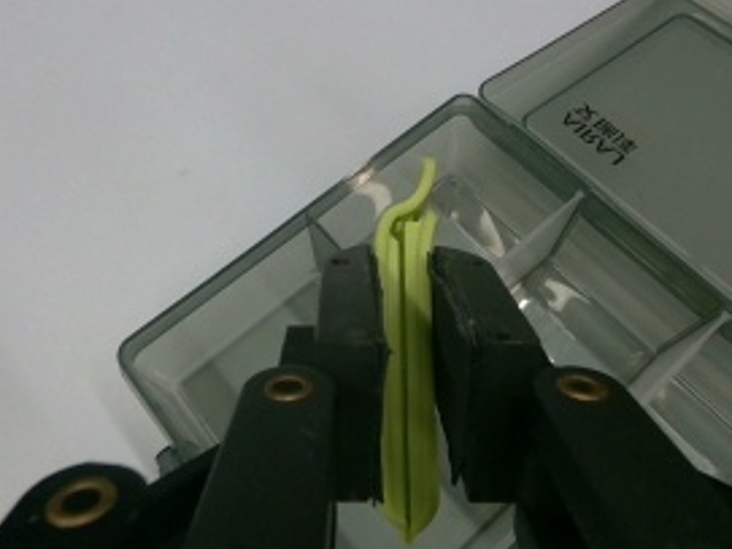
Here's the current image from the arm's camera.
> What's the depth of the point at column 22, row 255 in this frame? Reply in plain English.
I'd estimate 8.3 inches.
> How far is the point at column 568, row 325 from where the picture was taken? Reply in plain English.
It's 7.6 inches away.
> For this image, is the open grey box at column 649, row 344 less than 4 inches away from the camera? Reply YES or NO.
NO
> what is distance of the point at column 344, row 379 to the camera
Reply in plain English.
2.9 inches.
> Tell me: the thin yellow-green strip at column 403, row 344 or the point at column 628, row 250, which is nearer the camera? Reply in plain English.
Closer: the thin yellow-green strip at column 403, row 344
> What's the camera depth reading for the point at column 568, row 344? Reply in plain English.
Somewhere near 7.5 inches.
